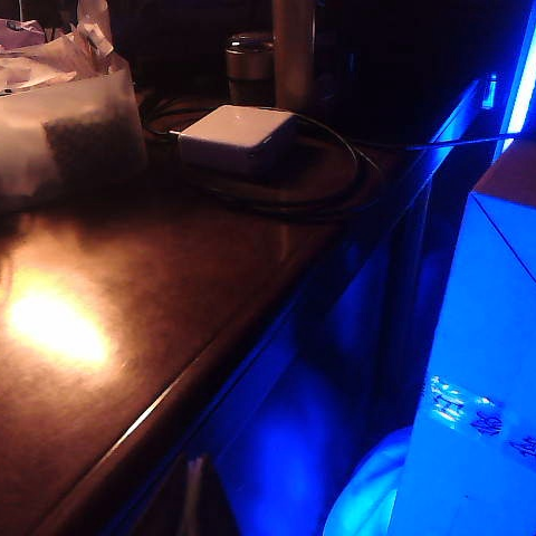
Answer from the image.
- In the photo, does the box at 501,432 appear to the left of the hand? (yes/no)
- no
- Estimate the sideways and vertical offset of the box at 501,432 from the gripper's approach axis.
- 19.9 cm to the right, 22.4 cm down
